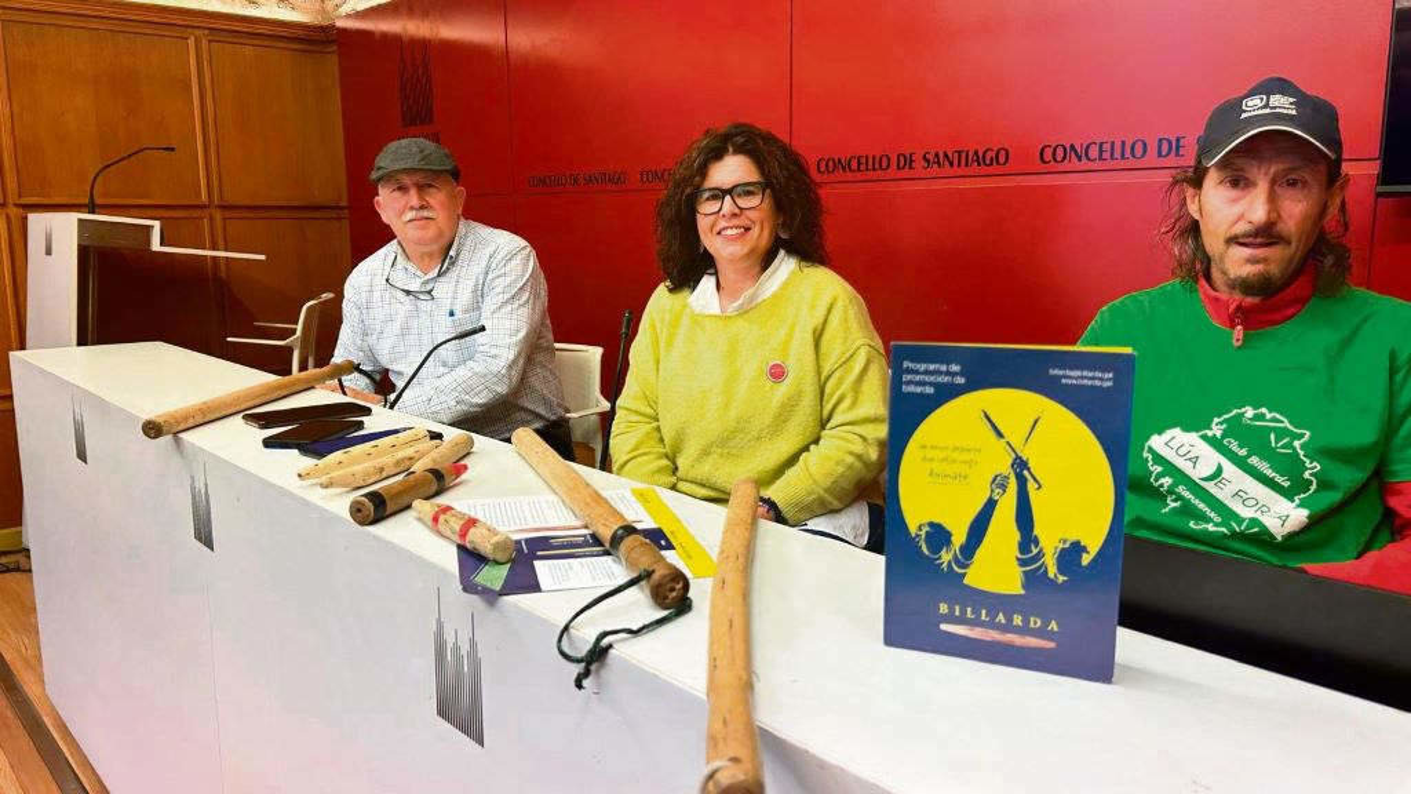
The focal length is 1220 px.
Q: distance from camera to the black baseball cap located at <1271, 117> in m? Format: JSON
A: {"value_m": 1.73}
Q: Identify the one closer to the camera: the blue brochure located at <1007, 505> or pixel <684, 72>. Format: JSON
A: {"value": "blue brochure located at <1007, 505>"}
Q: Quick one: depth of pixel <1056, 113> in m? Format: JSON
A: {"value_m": 2.53}
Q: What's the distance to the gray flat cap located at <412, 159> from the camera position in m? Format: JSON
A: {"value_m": 2.55}
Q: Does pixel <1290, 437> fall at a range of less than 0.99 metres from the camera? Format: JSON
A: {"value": false}
